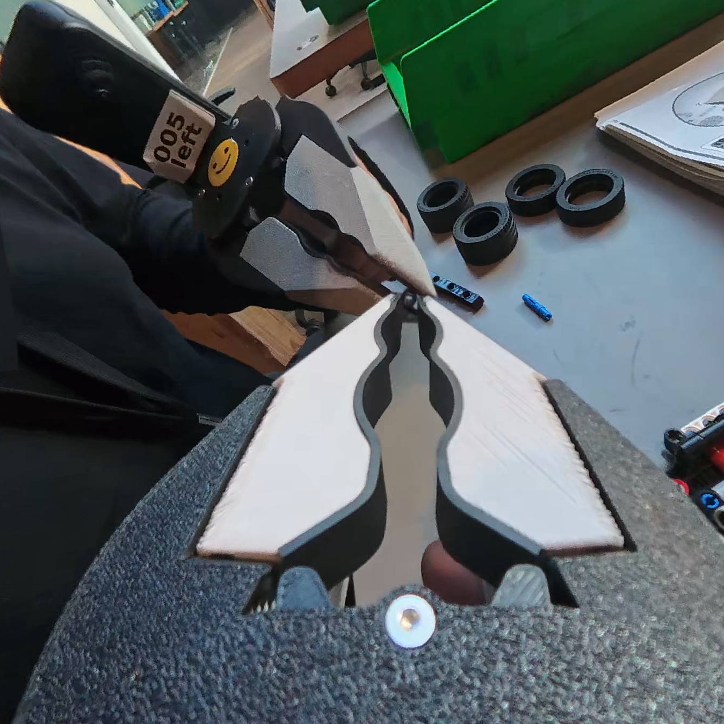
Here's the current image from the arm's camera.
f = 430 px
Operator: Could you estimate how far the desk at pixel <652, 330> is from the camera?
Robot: 20.8 cm
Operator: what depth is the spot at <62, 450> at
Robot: 23.5 cm
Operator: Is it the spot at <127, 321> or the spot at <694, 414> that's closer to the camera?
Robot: the spot at <694, 414>
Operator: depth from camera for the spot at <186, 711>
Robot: 4.9 cm
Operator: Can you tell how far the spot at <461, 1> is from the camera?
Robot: 44.4 cm
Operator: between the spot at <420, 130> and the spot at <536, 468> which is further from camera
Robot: the spot at <420, 130>
